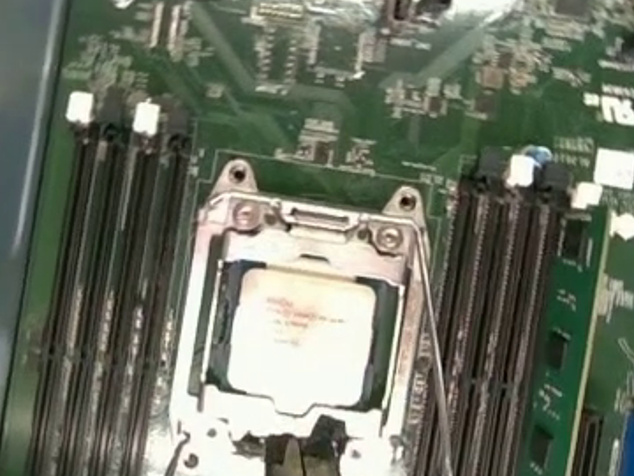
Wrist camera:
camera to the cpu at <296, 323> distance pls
22.3 centimeters
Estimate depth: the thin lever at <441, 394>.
23.5 centimeters
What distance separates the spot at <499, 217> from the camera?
23.0 centimeters
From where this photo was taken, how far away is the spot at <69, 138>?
21.8 centimeters
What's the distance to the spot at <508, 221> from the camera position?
23.2 centimeters
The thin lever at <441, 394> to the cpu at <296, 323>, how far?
5.4 centimeters
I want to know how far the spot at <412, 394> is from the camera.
23.5 centimeters
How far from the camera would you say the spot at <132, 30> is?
22.0 centimeters
